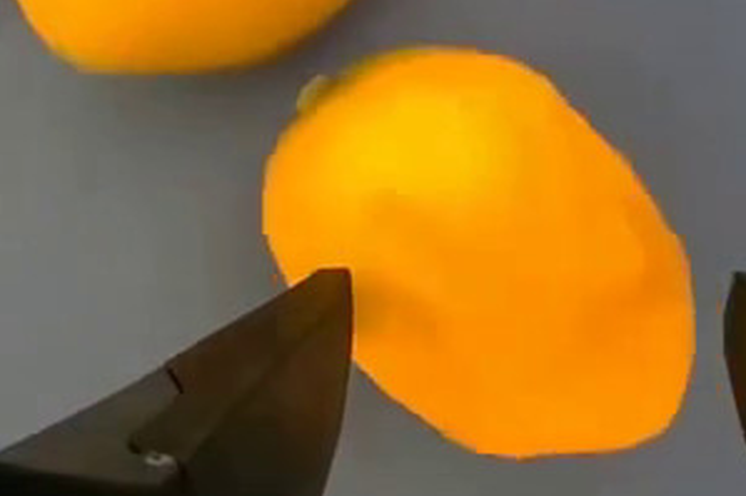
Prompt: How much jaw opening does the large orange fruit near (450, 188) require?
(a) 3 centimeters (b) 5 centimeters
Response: b

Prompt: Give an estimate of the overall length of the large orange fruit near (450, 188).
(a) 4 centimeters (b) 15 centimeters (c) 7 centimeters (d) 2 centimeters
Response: c

